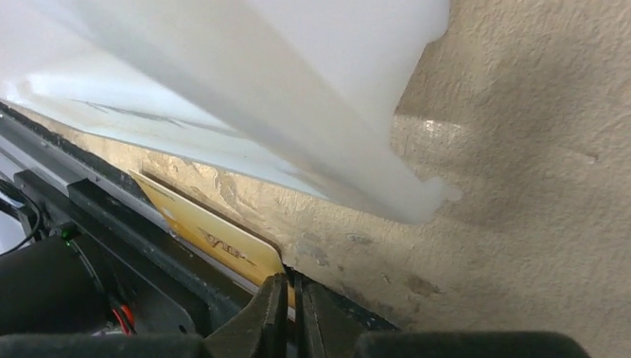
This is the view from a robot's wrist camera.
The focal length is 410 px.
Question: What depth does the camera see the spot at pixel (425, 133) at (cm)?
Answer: Somewhere near 9.4 centimeters.

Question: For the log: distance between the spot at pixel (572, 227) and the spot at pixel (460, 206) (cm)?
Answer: Roughly 2.2 centimeters in a straight line.

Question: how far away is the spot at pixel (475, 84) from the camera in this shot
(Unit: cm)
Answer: It's about 8.4 centimeters away.

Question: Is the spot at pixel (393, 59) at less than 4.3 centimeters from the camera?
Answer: No

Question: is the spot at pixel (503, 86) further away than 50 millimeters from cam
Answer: Yes

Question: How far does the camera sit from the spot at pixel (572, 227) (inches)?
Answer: I'd say 3.2 inches.

